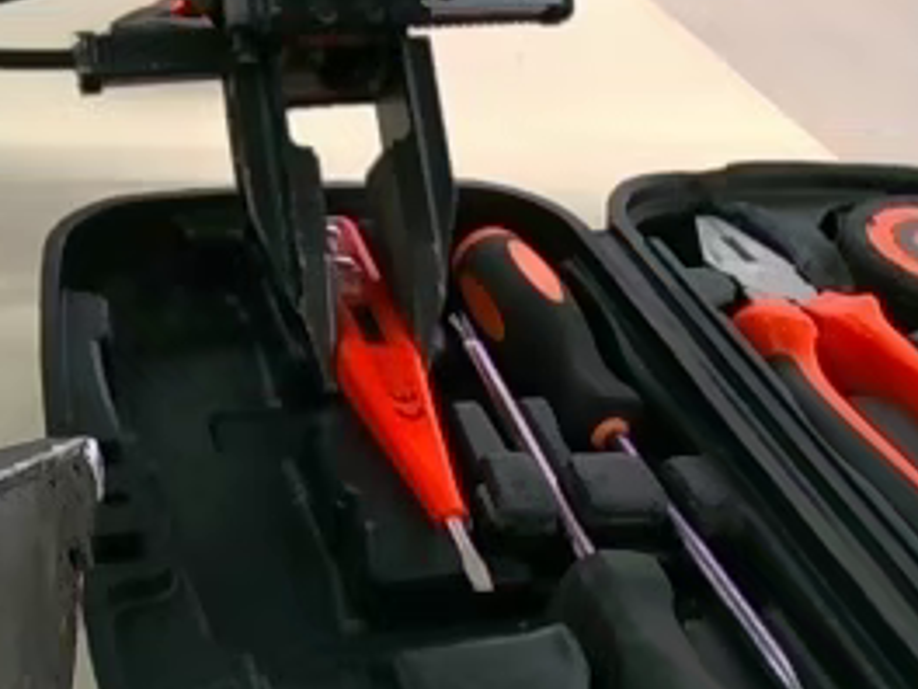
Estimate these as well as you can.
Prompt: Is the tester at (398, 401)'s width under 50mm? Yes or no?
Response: Yes.

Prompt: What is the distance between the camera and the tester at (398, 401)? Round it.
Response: 29cm.

